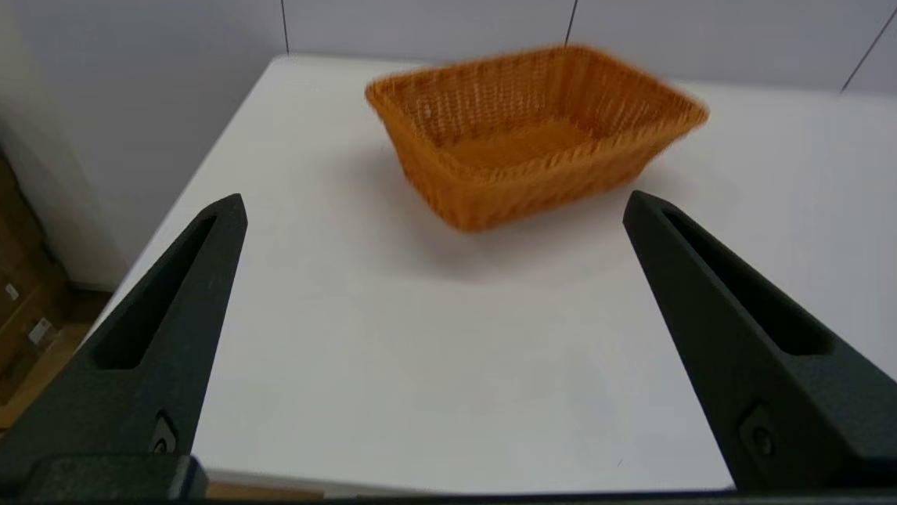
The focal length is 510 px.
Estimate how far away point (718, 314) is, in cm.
8.9
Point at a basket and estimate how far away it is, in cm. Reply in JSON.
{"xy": [536, 134], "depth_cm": 60.1}
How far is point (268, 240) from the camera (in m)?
0.448
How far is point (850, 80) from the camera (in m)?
0.732
